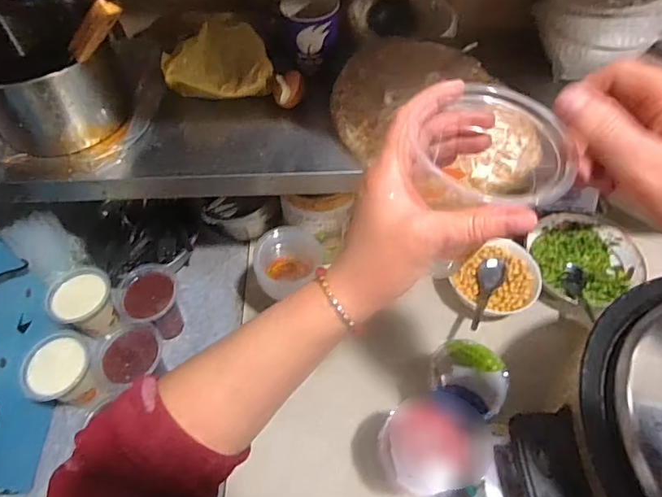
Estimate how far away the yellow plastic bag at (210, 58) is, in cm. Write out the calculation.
Endpoints: (160, 64), (272, 64)
True size ≈ 16.0 cm
Apparent size = 272 − 160 = 112 px
Focal length ≈ 470 px
Distance from the camera = focal length × true size ÷ apparent size = 470 × 16.0 ÷ 112 = 67.1 cm
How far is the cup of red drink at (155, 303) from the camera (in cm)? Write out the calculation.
Endpoints: (164, 268), (164, 339)
True size ≈ 11.1 cm
Apparent size = 339 − 268 = 71 px
Distance from the camera = focal length × true size ÷ apparent size = 470 × 11.1 ÷ 71 = 73.5 cm
